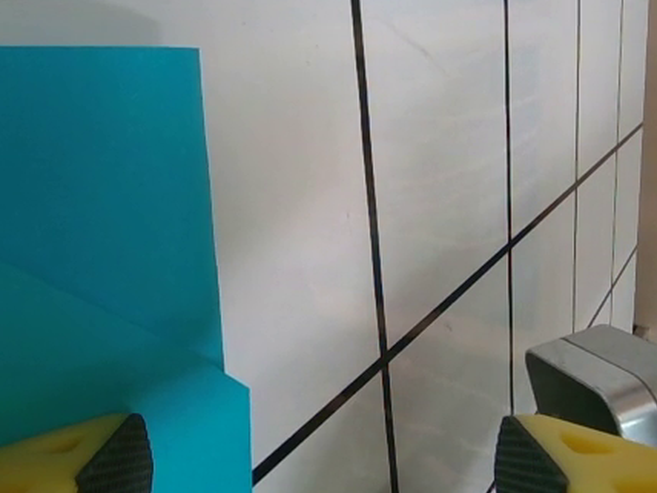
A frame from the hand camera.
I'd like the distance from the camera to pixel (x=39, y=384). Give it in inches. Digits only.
3.2
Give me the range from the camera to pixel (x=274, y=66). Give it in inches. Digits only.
4.8
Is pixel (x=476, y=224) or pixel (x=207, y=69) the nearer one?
pixel (x=207, y=69)
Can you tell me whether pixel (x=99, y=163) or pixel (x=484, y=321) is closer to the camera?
pixel (x=99, y=163)
